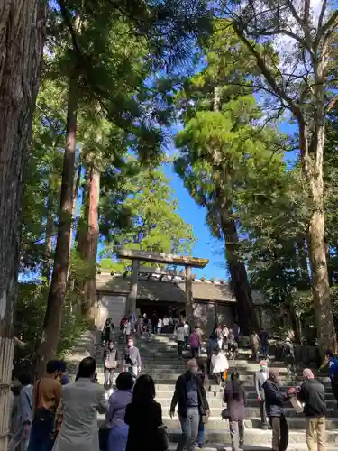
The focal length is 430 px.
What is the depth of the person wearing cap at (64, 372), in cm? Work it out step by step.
Edges: (60, 360), (65, 384)
Real size ≈ 28.6 cm
Apparent size = √((65 − 60)² + (384 − 360)²) = 25 px
Distance from the camera = focal length × real size / apparent size = 430 × 28.6 / 25 = 491.9 cm
